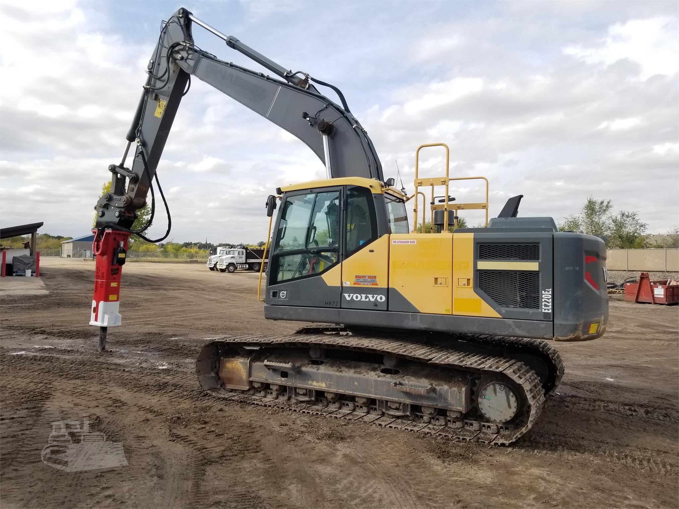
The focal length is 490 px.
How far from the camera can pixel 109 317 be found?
27.9ft

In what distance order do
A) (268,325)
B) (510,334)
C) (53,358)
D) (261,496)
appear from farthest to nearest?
(268,325)
(53,358)
(510,334)
(261,496)

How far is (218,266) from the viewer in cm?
4250

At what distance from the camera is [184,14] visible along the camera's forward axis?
332 inches

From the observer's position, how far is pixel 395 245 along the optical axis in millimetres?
5742

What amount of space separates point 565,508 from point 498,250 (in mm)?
2489

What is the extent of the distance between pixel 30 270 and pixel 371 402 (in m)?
25.9

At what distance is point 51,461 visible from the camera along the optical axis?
14.7ft

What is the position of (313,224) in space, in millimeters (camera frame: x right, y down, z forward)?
(-330, -381, 6262)

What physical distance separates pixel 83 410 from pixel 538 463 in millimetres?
5191

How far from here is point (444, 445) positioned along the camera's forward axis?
16.9 ft

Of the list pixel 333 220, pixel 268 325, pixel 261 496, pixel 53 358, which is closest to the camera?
pixel 261 496

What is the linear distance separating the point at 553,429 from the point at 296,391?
3.14m

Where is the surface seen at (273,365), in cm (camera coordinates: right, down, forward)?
(-86, 144, 639)

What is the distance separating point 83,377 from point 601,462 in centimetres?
696

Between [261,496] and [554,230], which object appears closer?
[261,496]

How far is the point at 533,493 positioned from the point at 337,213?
11.8 feet

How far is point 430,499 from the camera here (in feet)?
13.1

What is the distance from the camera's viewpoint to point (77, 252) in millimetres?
69750

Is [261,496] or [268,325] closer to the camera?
[261,496]

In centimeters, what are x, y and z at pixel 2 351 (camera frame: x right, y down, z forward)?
(-631, 181, 923)

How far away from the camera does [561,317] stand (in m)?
4.97

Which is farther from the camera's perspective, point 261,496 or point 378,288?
point 378,288
